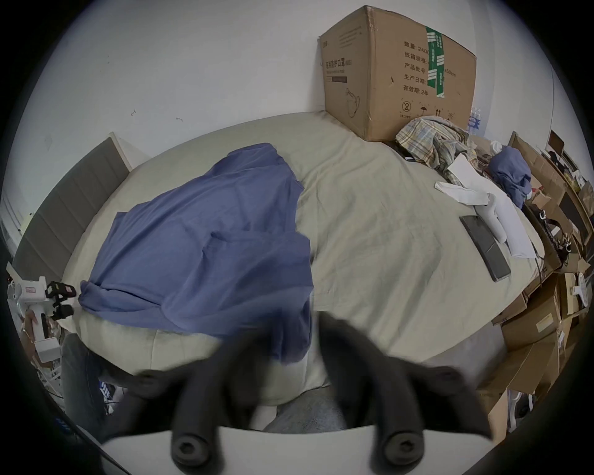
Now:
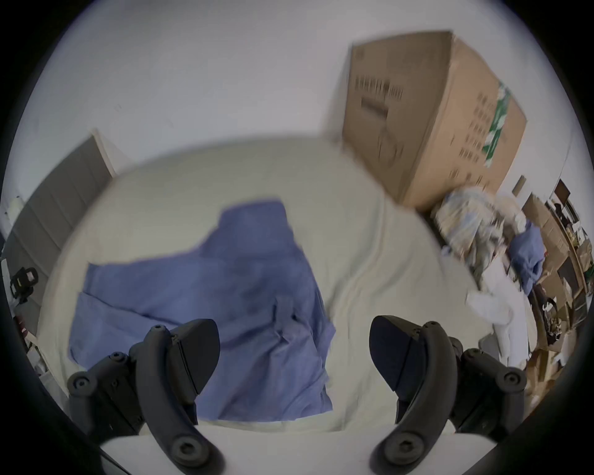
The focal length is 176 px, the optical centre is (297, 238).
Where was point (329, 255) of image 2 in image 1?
[303, 162]
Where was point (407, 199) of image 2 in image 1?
[370, 133]
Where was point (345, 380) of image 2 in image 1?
[315, 222]
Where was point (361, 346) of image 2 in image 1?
[328, 202]
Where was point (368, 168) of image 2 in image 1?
[341, 121]
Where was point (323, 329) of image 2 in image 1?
[296, 192]
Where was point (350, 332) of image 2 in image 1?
[319, 194]
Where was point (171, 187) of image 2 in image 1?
[186, 155]
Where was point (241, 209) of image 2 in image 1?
[241, 149]
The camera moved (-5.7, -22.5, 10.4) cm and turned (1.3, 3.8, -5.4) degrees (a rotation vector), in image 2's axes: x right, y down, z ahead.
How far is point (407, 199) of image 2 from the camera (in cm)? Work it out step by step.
Match in image 1: (370, 133)
Lens distortion: too large to triangulate
Depth by eye ~ 42.0 cm
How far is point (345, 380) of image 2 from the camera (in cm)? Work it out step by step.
Match in image 1: (315, 222)
Lens distortion: too large to triangulate
Depth by eye ~ 19.5 cm
